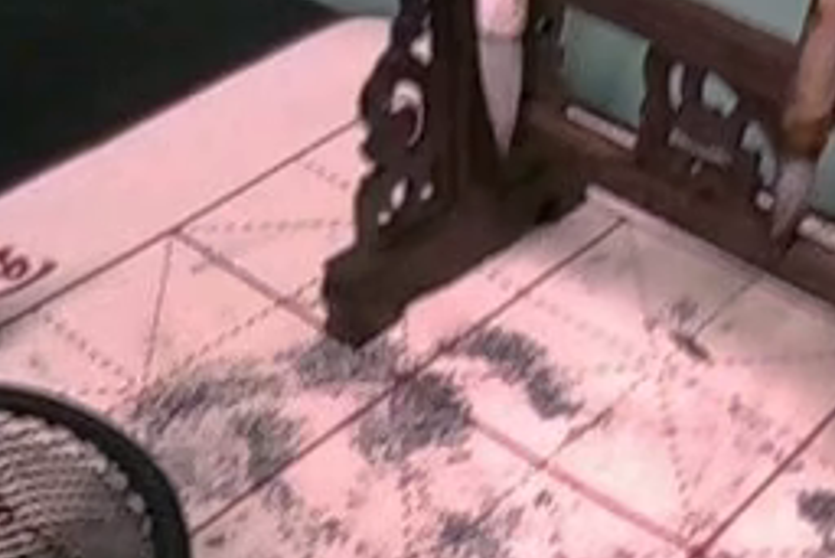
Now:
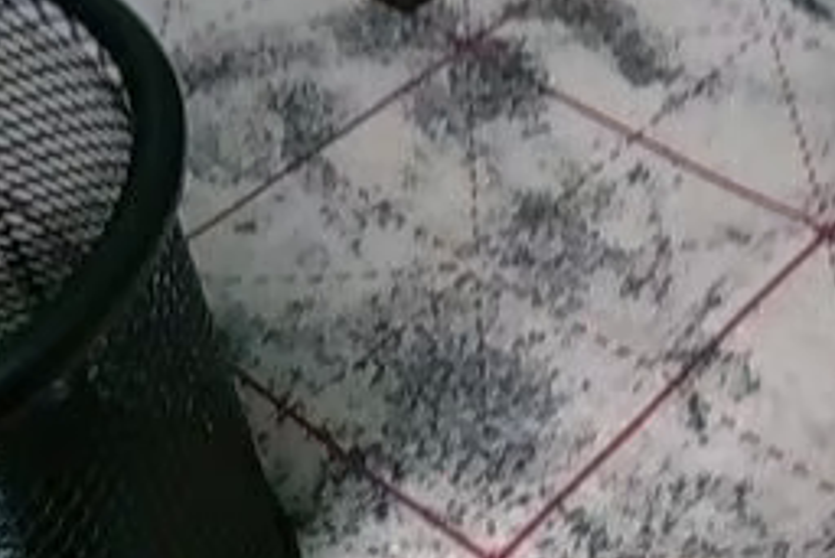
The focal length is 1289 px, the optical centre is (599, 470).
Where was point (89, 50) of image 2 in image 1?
[119, 481]
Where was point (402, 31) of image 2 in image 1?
[351, 365]
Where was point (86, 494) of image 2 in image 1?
out of view
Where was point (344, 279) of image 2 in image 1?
out of view
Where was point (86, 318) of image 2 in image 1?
out of view
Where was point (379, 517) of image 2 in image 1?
out of view
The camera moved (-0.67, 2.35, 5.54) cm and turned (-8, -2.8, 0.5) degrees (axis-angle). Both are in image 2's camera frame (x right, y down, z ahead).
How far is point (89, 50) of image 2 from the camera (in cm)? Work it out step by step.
In image 1: (119, 481)
Lens distortion: small
With the camera's turn undone = (119, 481) rotated by (8, 2.8, -0.5) degrees = (185, 305)
Shift in y = 305 - 50 = 255 px
Pixels from centre = 305 - 470 = -165 px
Depth = (focal length * move down - pixels from centre * move ahead) / shift = (1289 * 2.35 - (-165) * 5.54) / 255 = (3029.15 - (-914.1)) / 255 = 3943.25 / 255 = 15.5 cm
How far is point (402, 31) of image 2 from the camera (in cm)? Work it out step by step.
In image 1: (351, 365)
Lens distortion: small
With the camera's turn undone = (351, 365) rotated by (8, 2.8, -0.5) degrees = (410, 184)
Shift in y = 184 - 31 = 153 px
Pixels from centre = 184 - 470 = -286 px
Depth = (focal length * move down - pixels from centre * move ahead) / shift = (1289 * 2.35 - (-286) * 5.54) / 153 = (3029.15 - (-1584.44)) / 153 = 4613.59 / 153 = 30.2 cm
